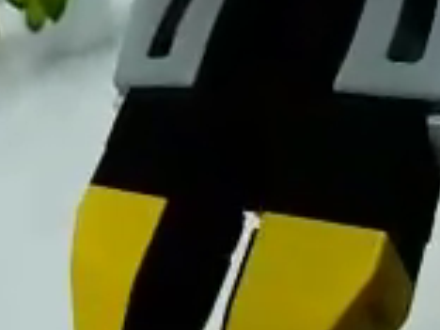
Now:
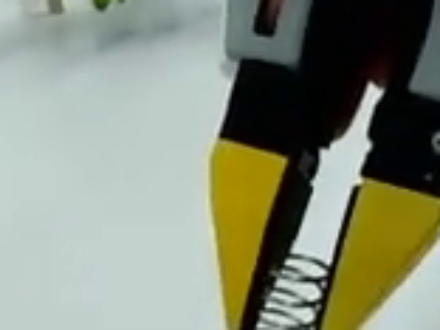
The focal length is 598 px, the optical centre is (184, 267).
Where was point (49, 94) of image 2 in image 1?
out of view
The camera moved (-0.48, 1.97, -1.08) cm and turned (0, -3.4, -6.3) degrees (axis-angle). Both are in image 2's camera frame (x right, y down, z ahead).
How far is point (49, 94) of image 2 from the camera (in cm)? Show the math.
Same point in image 1: out of view, so can't triangulate
Estimated depth ≈ 69.1 cm
